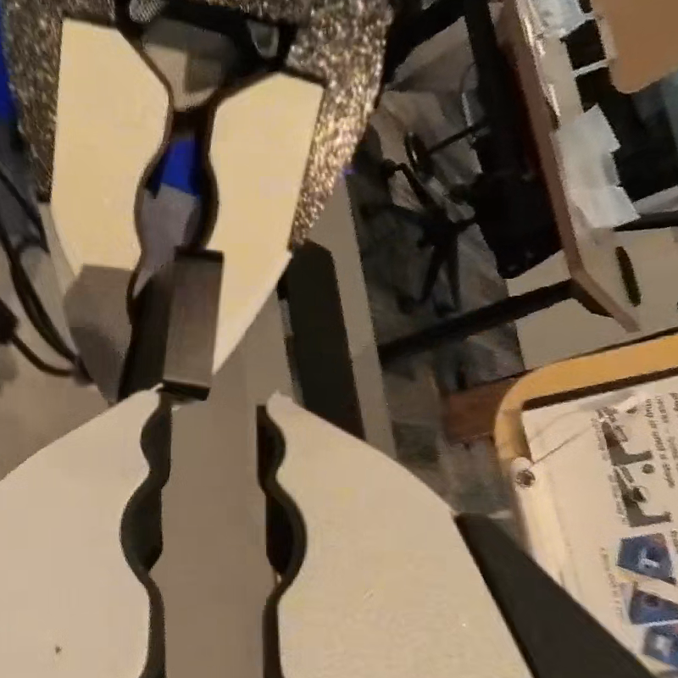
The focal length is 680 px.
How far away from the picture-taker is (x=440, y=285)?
323.5cm

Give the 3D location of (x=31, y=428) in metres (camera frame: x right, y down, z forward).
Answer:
(-0.166, 0.049, 0.342)

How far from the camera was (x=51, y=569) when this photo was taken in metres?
0.075

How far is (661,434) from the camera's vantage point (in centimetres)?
49.1

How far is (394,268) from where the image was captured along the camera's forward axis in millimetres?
2857

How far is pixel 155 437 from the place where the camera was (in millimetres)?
110

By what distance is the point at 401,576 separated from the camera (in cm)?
8.3

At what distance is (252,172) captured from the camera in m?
0.183

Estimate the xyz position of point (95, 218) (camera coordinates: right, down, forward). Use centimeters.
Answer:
(-6.2, -2.9, 16.9)

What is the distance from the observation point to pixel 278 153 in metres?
0.185

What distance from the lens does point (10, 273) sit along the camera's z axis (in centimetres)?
36.4
